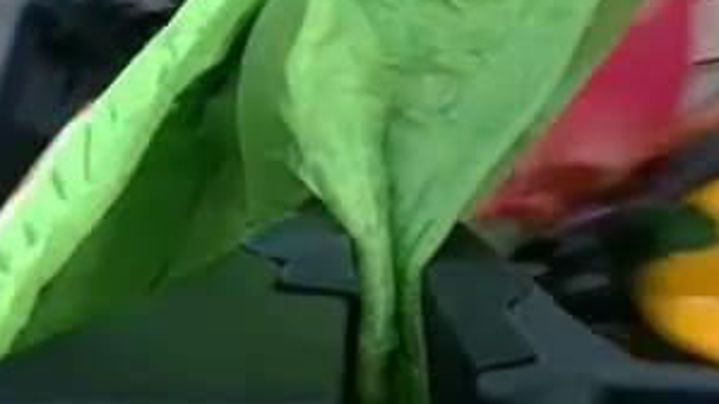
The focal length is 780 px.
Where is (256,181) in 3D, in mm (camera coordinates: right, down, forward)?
(-15, -3, 109)

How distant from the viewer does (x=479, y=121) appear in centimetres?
9.9

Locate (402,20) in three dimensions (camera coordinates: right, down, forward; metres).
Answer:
(0.005, -0.024, 0.101)

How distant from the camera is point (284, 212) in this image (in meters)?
0.108

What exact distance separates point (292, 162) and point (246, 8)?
2.2cm

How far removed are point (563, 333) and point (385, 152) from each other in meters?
0.033

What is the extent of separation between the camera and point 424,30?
4.00 inches

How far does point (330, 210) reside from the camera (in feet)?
0.315

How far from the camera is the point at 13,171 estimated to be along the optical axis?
9.75 inches

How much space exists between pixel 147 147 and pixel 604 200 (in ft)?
0.713

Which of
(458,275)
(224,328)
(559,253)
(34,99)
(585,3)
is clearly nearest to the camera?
(224,328)

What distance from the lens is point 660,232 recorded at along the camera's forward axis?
28.0cm

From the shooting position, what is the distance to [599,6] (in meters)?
0.104

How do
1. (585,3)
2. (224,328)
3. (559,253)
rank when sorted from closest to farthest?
(224,328), (585,3), (559,253)

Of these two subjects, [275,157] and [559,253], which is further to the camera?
[559,253]

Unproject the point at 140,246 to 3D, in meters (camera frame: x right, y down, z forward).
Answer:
(-0.031, 0.006, 0.107)

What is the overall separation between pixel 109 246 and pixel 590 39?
0.228 ft

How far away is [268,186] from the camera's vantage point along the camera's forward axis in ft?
0.355

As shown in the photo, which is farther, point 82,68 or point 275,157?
point 82,68

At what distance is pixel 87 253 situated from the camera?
9.9cm

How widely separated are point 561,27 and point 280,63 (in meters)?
0.037

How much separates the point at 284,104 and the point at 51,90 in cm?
18.7

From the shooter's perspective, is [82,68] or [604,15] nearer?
[604,15]
